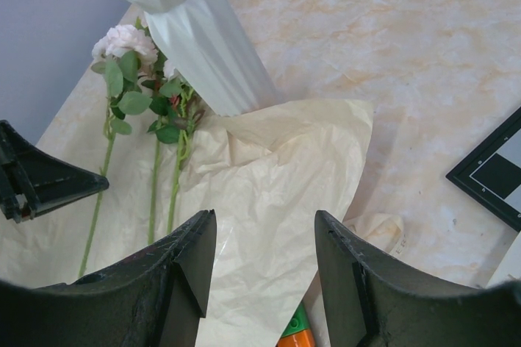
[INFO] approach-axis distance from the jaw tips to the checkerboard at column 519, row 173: 11 centimeters
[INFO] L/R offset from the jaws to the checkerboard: 24 centimeters to the right
